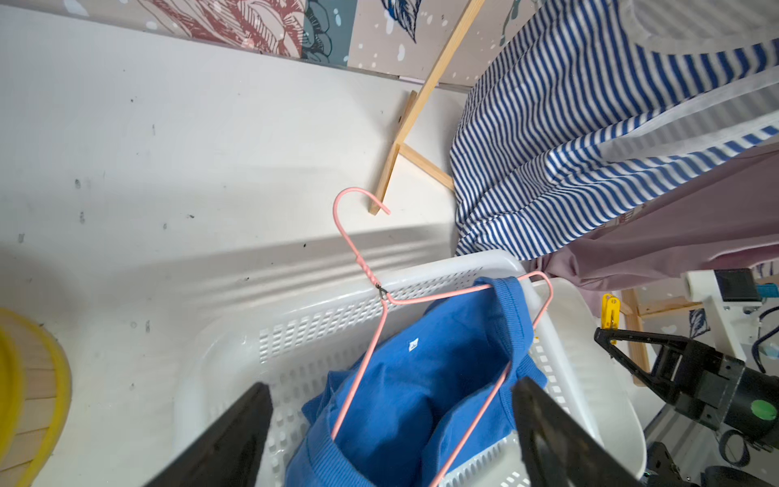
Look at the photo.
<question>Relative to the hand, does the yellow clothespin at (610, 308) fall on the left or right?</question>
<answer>right</answer>
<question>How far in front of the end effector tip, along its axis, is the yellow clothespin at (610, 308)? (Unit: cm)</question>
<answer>19.4 cm</answer>
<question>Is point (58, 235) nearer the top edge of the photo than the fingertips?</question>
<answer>yes</answer>
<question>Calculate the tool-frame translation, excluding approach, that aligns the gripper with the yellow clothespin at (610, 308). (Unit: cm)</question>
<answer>right by 26.6 cm; down by 13.0 cm</answer>
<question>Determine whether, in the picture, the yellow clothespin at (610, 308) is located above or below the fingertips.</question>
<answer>above</answer>
